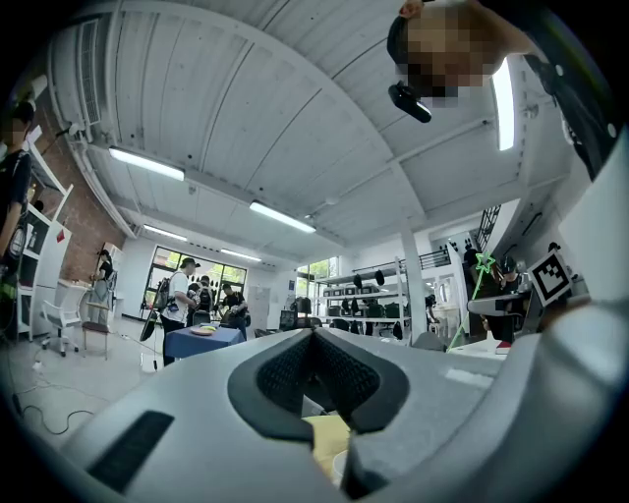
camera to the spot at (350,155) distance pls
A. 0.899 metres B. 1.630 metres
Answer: B. 1.630 metres
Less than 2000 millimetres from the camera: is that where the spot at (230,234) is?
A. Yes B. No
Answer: B. No
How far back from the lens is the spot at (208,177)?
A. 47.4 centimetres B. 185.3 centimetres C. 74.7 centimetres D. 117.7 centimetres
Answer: B. 185.3 centimetres
